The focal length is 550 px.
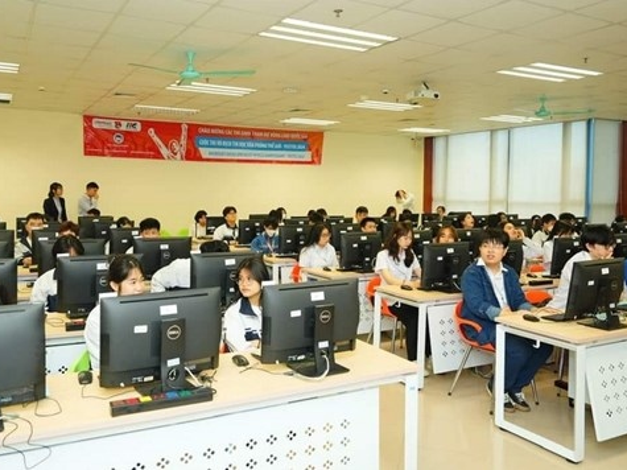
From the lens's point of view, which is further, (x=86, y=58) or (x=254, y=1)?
(x=86, y=58)

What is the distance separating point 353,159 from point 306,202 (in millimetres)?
1655

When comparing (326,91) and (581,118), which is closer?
(326,91)

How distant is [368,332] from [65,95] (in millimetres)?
5825

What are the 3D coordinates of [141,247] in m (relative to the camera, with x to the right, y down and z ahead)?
(-1.41, 0.10, 4.45)

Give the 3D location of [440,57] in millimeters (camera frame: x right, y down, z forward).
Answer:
(1323, -1859, 5831)

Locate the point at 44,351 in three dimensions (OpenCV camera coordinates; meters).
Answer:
(-0.92, 0.40, 1.84)

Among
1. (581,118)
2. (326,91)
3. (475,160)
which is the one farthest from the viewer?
(475,160)

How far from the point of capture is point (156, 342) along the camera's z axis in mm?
2025

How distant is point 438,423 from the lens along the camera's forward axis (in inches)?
142

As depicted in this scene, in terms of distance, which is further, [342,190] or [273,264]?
[342,190]

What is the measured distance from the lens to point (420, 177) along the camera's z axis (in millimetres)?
14609

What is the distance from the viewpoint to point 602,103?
8.79 meters

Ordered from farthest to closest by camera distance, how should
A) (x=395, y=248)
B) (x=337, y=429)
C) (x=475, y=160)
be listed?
(x=475, y=160) > (x=395, y=248) > (x=337, y=429)

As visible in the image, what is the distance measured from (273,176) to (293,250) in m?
5.86

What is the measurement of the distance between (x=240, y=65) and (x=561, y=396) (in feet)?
14.9

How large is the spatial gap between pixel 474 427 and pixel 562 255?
2.44 meters

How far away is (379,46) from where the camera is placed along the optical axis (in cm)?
541

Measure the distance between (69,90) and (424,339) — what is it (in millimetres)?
6179

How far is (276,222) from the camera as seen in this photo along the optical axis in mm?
7442

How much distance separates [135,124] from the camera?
10597mm

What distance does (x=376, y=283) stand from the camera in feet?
16.2

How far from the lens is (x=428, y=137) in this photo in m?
14.3
